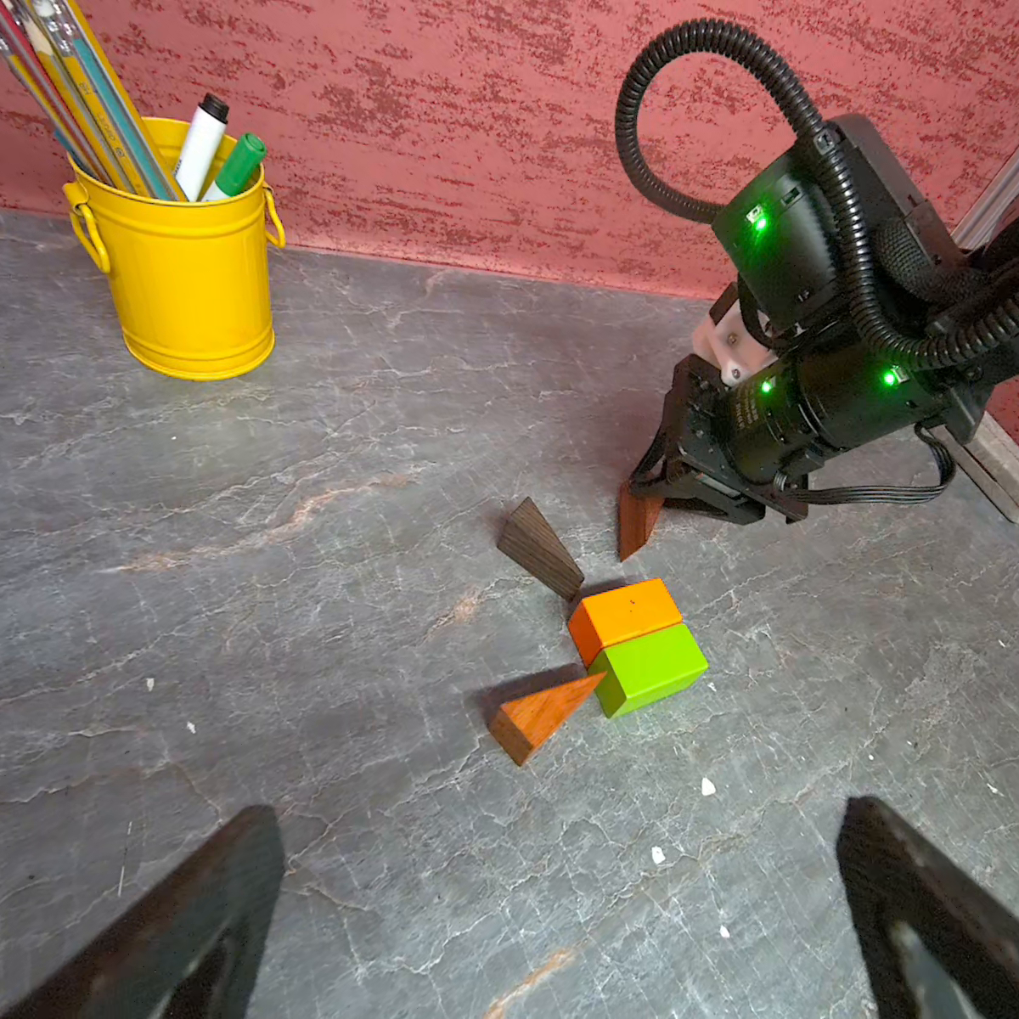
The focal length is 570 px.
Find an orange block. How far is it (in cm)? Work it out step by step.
Location: (627, 613)
Opposite edges: (572, 638), (669, 593)
Apparent size = √((669 - 572)² + (638 - 593)²) = 107 px
Real size ≈ 6.6 cm
Depth = focal length × real size / apparent size = 570 × 6.6 / 107 = 35.2 cm
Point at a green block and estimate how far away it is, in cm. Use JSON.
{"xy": [649, 667], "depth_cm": 32.4}
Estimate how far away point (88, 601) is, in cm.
28.3
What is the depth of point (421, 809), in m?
0.27
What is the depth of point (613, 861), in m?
0.29
